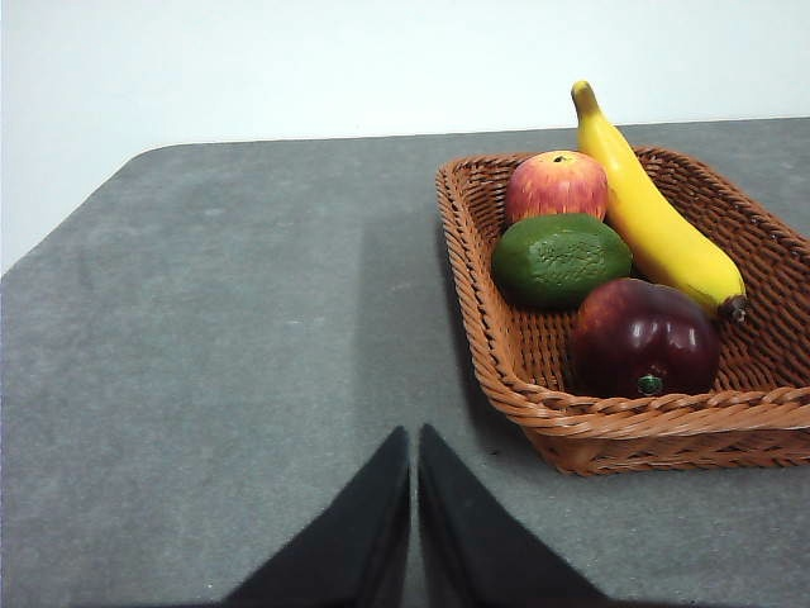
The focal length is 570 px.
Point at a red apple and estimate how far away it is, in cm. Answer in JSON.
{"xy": [558, 180], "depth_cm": 37.1}
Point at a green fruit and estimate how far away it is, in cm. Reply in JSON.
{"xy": [549, 259], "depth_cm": 32.7}
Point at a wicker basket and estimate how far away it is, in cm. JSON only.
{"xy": [752, 421], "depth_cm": 20.6}
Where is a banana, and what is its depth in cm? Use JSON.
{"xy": [671, 250], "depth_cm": 34.2}
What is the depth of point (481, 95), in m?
0.685
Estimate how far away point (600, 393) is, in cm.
27.6
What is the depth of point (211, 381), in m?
0.323
